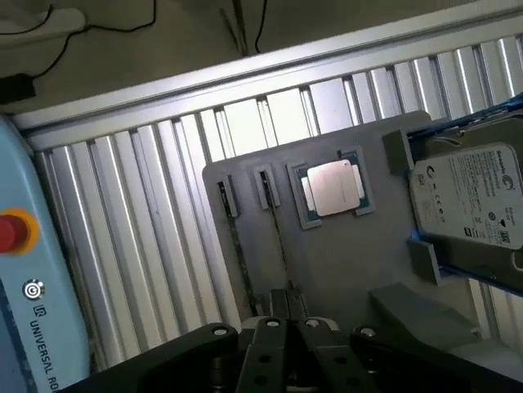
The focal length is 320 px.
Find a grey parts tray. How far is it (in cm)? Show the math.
Location: (340, 255)
Edges: (227, 265), (414, 222)
Size in the image = √((414 - 227)² + (265 - 222)²) = 192 px
Real size ≈ 16.9 cm
Distance from the camera = focal length · real size / size in the image = 320 · 16.9 / 192 = 28.2 cm
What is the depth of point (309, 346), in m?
0.09
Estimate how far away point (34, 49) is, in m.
1.14
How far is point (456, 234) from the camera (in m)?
0.23
